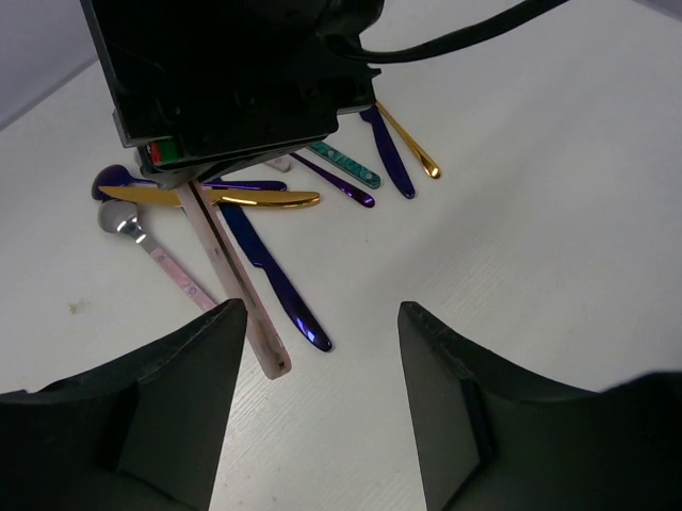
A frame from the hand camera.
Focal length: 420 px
Q: If the frame were rotated by one half-turn, where would the dark knife at (240,226) sit relative to the purple spoon at (356,194), left or right?
A: right
Q: Taking x as the pixel column, increasing rightward, which object would argmin over x return: the purple spoon at (356,194) or the dark knife at (240,226)?
A: the dark knife
